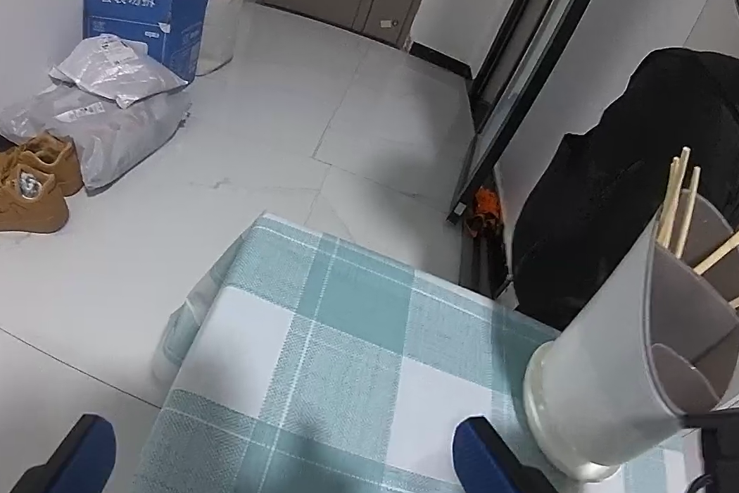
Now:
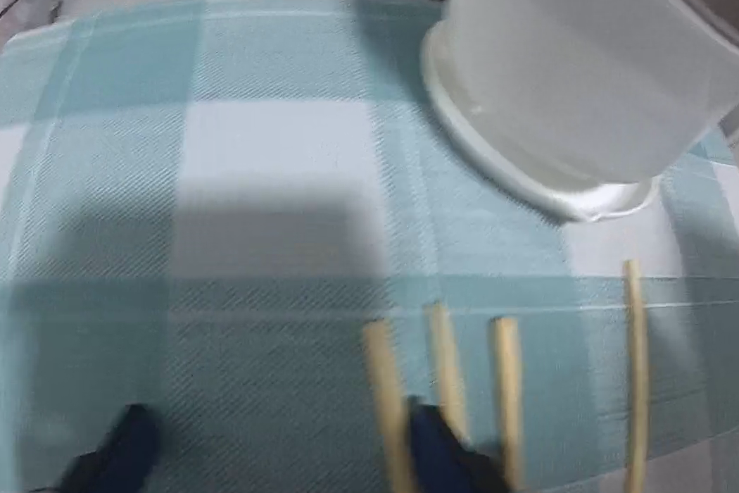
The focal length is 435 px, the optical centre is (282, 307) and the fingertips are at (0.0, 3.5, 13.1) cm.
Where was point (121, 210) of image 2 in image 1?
[359, 412]
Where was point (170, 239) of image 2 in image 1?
[387, 441]
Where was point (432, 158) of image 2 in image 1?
[516, 431]
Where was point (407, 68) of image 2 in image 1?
[513, 371]
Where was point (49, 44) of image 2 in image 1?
[302, 244]
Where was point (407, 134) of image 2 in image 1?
[506, 416]
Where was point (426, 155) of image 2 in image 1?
[513, 429]
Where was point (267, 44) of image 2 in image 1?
[445, 329]
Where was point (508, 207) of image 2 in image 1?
[544, 467]
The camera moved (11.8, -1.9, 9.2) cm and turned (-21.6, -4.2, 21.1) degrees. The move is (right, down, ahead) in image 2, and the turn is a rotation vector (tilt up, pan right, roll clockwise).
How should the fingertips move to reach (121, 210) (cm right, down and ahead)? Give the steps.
Same point in image 1: (359, 412)
Lens distortion: small
Without the rotation = (359, 412) rotated by (21.6, 4.2, -21.1) degrees = (394, 208)
Disparity in x = 394 - 121 = 273 px
Pixels from centre = 394 - 282 = 112 px
Depth = (focal length * move right - pixels from centre * move ahead) / disparity = (435 * 11.8 - 112 * 9.2) / 273 = (5133 - 1030.4) / 273 = 4102.6 / 273 = 15.0 cm
Right of the camera: about -5.9 cm
Down from the camera: about -3.6 cm
Offset = (right, down, depth) - fingertips = (-5.9, -3.6, 15.0) - (0.0, 3.5, 13.1) = (-5.9, -7.1, 1.9) cm
Between the fingers? no
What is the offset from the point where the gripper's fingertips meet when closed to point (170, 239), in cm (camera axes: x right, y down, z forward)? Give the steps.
Same point in image 1: (387, 441)
Lens distortion: small
Without the rotation = (387, 441) rotated by (21.6, 4.2, -21.1) degrees = (429, 225)
Disparity in x = 429 - 170 = 259 px
Pixels from centre = 429 - 282 = 147 px
Depth = (focal length * move right - pixels from centre * move ahead) / disparity = (435 * 11.8 - 147 * 9.2) / 259 = (5133 - 1352.4) / 259 = 3780.6 / 259 = 14.6 cm
Right of the camera: about -3.9 cm
Down from the camera: about -2.4 cm
Offset = (right, down, depth) - fingertips = (-3.9, -2.4, 14.6) - (0.0, 3.5, 13.1) = (-3.9, -5.9, 1.5) cm
Between the fingers? no
